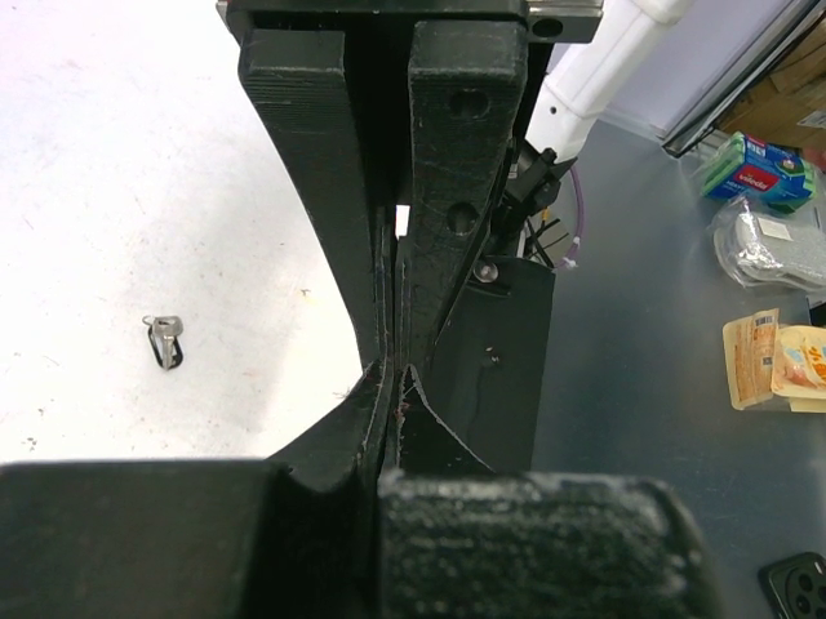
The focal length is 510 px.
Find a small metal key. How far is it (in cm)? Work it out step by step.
Pixel: (164, 328)
Edge pixels: (163, 317), (163, 368)
Apparent size = 368 − 317 = 51 px
True size ≈ 4.9 cm
Depth = focal length × true size ÷ apparent size = 510 × 4.9 ÷ 51 = 49.0 cm
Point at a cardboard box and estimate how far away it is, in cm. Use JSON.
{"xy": [781, 110], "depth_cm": 79.3}
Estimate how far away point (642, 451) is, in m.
0.537
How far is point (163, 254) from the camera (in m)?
0.505
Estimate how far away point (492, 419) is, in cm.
51.2
